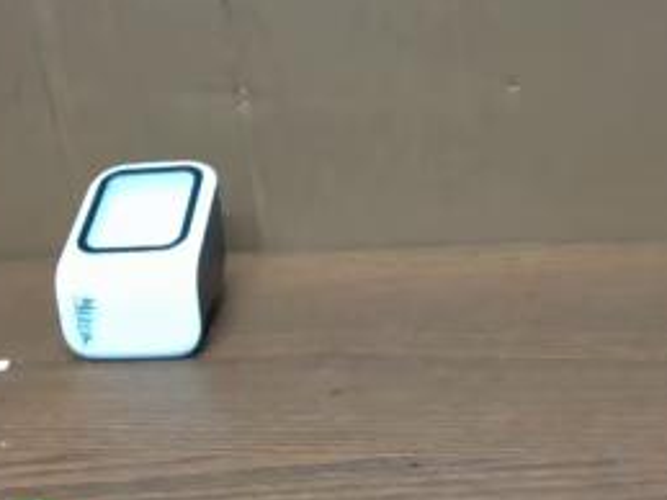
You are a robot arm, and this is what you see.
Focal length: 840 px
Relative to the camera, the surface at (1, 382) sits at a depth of 50.8 cm.
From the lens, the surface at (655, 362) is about 46.5 cm away.
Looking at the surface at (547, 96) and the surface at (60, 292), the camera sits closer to the surface at (60, 292).
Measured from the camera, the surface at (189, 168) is 56.9 cm away.
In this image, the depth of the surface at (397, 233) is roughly 64.1 cm.
